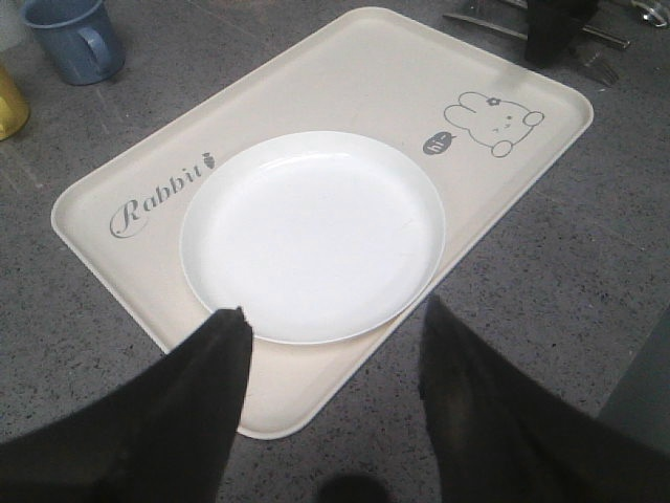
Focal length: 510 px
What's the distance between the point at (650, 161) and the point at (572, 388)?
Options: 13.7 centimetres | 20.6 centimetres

20.6 centimetres

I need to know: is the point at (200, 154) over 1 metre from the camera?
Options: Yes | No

No

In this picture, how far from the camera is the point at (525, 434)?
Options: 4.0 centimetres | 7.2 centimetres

7.2 centimetres

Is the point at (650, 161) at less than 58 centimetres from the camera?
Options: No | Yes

Yes

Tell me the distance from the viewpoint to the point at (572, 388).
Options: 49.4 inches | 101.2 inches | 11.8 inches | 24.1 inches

11.8 inches

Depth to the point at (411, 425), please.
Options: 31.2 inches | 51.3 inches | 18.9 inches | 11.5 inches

11.5 inches

